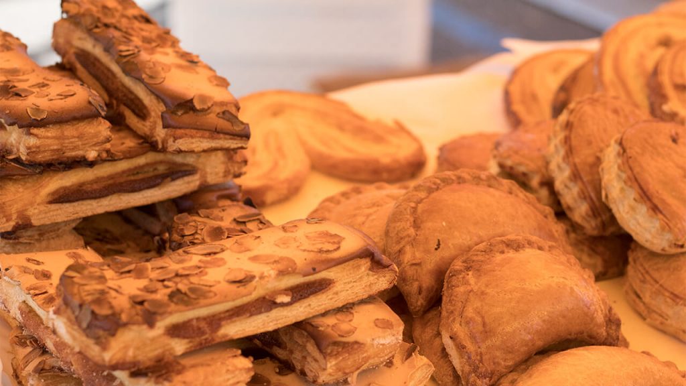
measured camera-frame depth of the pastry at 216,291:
40.9 centimeters.
